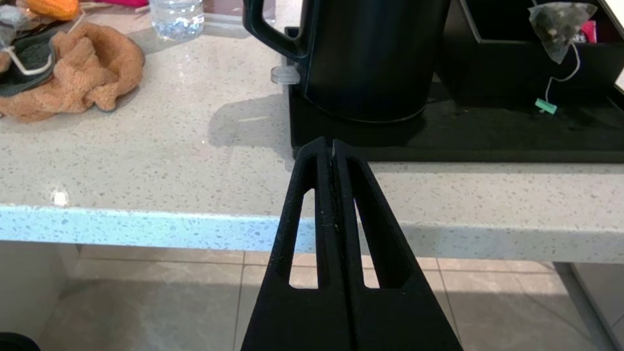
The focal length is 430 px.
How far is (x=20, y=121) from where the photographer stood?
37.9 cm

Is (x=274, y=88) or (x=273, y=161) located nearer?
(x=273, y=161)

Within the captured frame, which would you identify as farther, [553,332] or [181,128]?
[553,332]

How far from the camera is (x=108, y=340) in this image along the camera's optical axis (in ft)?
3.514

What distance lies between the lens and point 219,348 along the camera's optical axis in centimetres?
108.1

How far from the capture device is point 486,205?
34.8 cm

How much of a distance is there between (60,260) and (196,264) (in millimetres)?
363

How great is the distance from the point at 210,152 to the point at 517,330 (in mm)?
1126

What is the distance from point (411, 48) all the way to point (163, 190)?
0.237 meters

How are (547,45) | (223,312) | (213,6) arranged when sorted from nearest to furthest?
(547,45), (213,6), (223,312)

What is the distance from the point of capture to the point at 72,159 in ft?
1.162

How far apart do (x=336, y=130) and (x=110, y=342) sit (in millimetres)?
971

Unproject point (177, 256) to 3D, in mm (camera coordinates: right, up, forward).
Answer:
(-398, -238, 1261)

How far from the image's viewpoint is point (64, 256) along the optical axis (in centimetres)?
117.0

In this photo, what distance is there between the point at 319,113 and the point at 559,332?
44.28 inches

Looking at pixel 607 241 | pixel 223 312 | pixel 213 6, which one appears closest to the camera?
pixel 607 241

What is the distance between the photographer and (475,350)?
1.142m

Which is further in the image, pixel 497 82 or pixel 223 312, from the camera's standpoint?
pixel 223 312

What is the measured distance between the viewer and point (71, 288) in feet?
3.816

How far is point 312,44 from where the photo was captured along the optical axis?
39.7 cm

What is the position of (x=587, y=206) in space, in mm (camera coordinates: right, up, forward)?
(219, -25, 353)

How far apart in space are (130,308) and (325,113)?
37.93 inches

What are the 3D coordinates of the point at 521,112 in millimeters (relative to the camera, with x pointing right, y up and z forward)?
(209, 63, 443)
